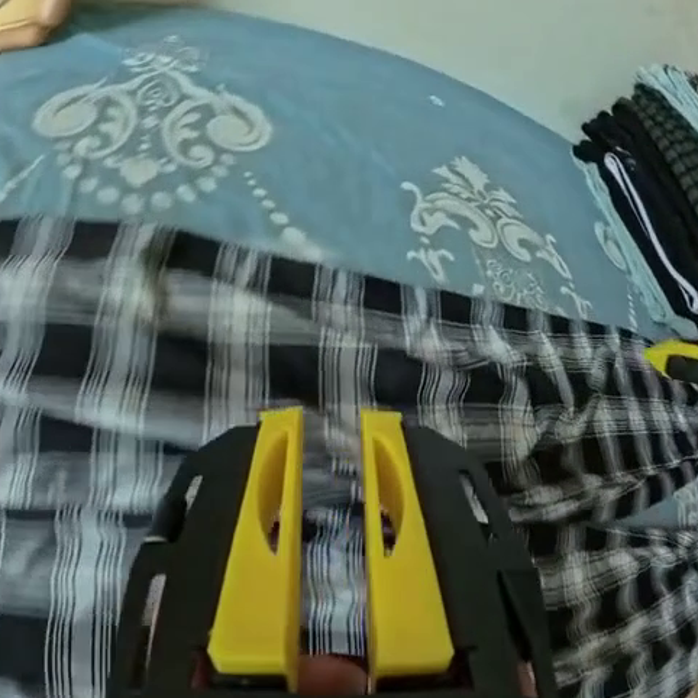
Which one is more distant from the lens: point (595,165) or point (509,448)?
Point (595,165).
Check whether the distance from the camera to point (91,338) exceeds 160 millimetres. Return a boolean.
True
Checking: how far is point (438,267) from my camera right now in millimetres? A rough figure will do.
512 millimetres.
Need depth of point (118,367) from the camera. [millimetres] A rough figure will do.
302 millimetres.
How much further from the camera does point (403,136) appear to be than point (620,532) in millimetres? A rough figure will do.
199 millimetres.
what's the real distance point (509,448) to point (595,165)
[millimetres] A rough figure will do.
887 millimetres.
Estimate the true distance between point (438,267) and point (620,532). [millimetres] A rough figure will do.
418 millimetres.
